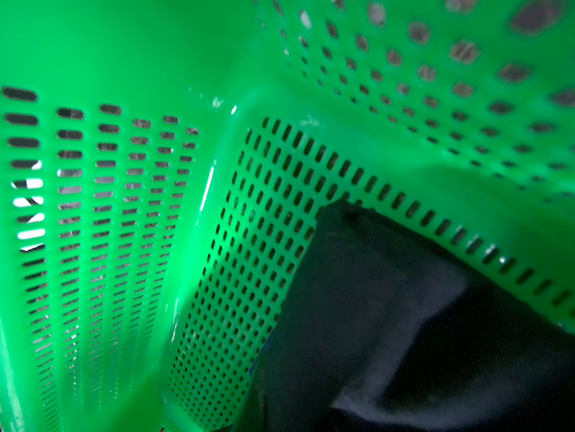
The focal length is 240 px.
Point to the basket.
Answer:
(125,74)

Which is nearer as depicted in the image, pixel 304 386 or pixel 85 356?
pixel 304 386

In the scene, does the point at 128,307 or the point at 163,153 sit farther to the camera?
the point at 128,307

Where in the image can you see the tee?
[369,300]

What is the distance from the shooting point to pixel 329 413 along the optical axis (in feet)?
0.218

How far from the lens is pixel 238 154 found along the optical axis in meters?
0.128

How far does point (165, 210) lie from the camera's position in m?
0.125

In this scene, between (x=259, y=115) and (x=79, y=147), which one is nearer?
(x=79, y=147)

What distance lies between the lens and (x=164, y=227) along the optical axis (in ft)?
0.432

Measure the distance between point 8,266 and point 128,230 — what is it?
41 mm

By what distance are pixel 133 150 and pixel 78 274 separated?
0.199ft

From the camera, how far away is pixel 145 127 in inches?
3.66

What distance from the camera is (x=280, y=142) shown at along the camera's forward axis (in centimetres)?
11.9

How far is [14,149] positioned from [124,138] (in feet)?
0.097

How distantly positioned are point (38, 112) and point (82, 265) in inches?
2.62

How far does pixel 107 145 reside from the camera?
0.087m

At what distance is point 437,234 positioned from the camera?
4.13 inches

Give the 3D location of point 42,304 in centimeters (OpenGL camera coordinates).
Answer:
(-10.6, -3.5, -10.0)

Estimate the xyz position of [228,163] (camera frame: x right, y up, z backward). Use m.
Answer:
(-0.032, 0.026, -0.132)
